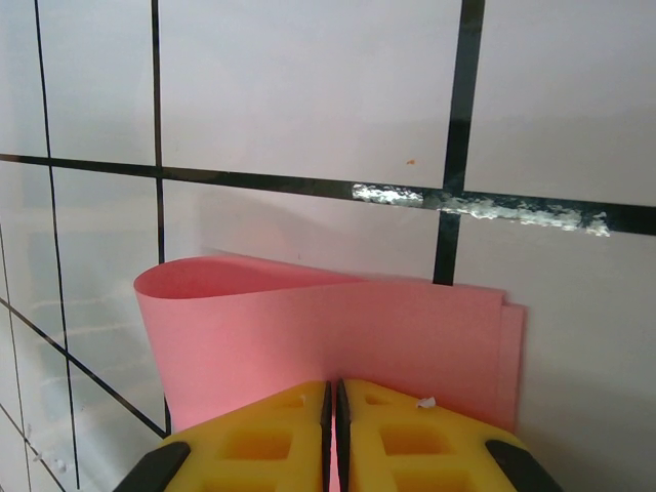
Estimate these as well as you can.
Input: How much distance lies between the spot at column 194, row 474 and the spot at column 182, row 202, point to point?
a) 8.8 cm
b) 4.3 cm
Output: a) 8.8 cm
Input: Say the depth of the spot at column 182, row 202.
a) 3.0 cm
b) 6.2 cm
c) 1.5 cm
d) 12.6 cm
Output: d) 12.6 cm
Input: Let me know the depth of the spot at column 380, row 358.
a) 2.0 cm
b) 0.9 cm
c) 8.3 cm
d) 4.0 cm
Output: c) 8.3 cm
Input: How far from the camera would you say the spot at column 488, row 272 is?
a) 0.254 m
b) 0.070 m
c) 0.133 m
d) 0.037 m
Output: b) 0.070 m
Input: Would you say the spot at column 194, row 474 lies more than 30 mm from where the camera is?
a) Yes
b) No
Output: a) Yes
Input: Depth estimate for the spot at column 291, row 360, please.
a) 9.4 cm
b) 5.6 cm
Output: a) 9.4 cm
